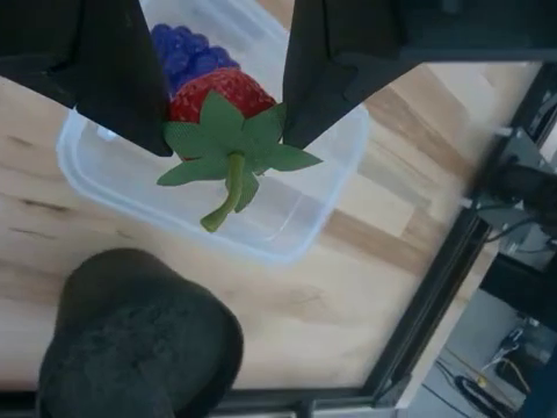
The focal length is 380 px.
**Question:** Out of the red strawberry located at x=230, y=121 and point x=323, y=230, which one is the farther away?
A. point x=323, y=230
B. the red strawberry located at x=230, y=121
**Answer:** A.

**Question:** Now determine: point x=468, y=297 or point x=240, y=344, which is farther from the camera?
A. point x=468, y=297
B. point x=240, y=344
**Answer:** A.

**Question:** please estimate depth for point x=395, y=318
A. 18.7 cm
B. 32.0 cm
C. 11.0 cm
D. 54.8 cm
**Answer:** D.

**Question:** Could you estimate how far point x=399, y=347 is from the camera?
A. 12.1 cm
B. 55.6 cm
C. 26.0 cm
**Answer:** B.

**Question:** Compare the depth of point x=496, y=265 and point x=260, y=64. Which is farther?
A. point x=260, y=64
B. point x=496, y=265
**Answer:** B.

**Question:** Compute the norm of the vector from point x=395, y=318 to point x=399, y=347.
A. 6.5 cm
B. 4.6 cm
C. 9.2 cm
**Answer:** B.

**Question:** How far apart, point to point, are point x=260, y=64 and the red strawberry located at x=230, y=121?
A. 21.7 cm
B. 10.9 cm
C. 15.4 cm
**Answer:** A.

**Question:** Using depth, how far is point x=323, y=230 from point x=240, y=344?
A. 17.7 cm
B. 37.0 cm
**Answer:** A.

